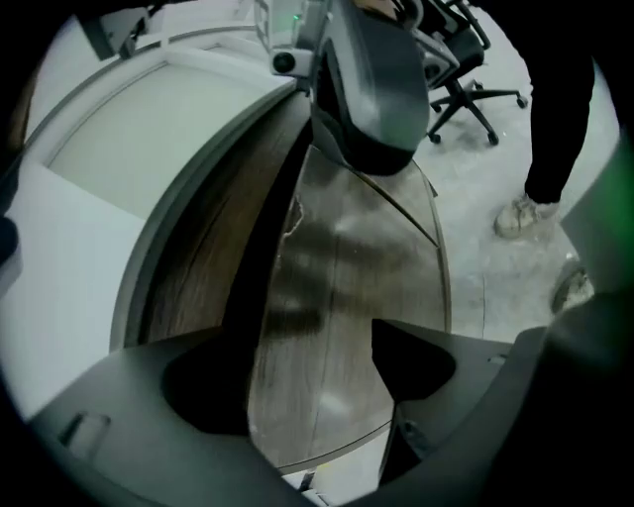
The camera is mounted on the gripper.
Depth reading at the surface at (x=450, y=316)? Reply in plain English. I'd estimate 342 mm.
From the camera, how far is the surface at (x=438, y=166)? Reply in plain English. Roughly 633 mm.
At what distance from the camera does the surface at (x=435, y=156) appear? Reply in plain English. I'd say 657 mm.
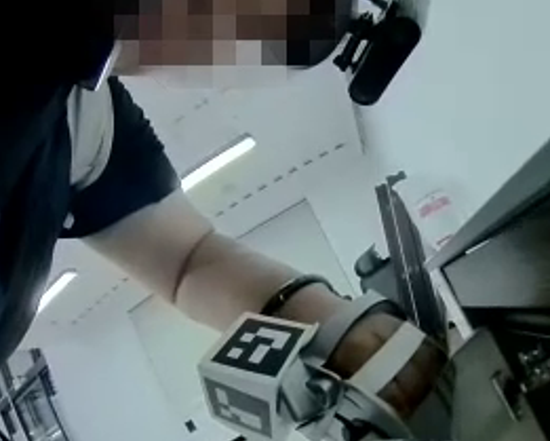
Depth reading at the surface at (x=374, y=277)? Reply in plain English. I'd estimate 2135 mm.
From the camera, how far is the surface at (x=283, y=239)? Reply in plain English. Roughly 4481 mm.
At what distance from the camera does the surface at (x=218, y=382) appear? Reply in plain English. I'd say 212 mm.
